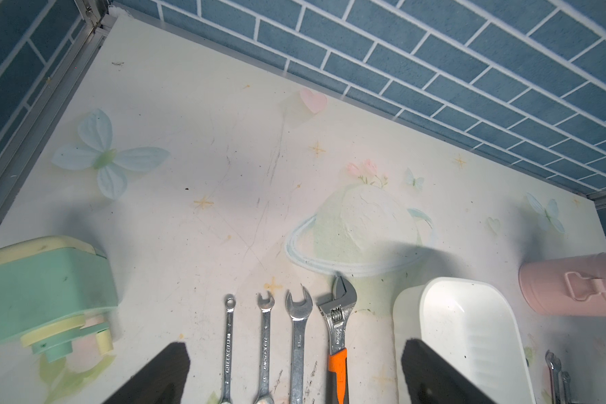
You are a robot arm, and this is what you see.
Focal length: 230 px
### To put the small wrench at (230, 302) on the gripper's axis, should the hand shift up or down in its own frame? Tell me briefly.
You'd move down.

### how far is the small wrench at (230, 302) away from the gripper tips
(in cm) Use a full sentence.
Measured at the fingertips, my distance to the small wrench at (230, 302) is 20.2cm.

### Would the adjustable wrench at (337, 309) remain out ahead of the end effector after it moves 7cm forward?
Yes.

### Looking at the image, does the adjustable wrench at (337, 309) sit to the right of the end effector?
Yes.

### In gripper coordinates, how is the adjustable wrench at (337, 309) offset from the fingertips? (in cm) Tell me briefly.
Go 5.5cm to the right, 15.3cm down and 15.2cm forward.

